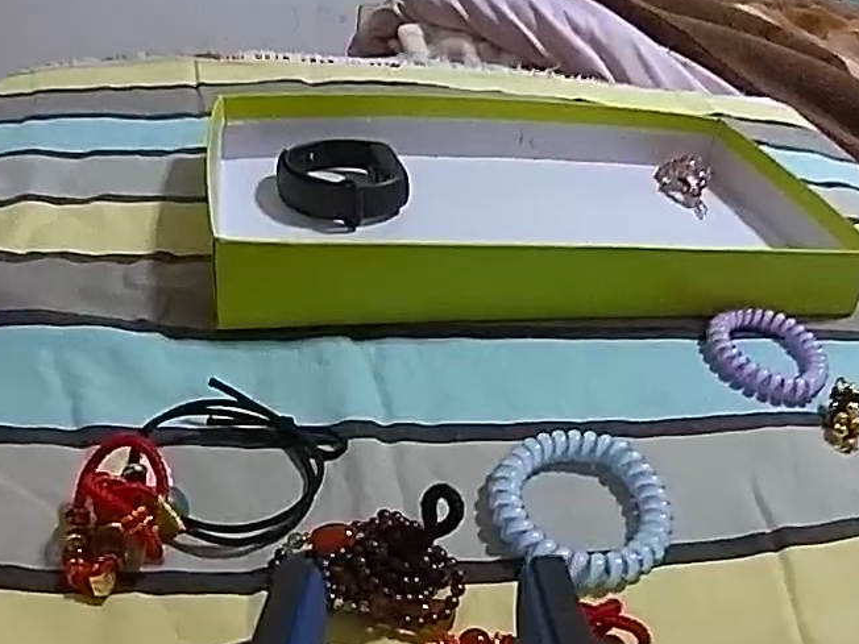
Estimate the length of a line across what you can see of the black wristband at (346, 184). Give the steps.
Actual span ≈ 5.5 cm
Edges: (277, 184), (409, 184)
Span in pixels = 409 - 277 = 132 px
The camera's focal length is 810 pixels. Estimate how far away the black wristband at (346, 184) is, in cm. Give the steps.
Distance = focal length * actual span / span in pixels = 810 * 5.5 / 132 = 33.8 cm
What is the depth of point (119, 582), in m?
0.186
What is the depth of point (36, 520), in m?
0.196
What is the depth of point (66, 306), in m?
0.267
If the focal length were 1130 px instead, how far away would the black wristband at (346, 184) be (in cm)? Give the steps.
Distance = focal length * actual span / span in pixels = 1130 * 5.5 / 132 = 47.1 cm
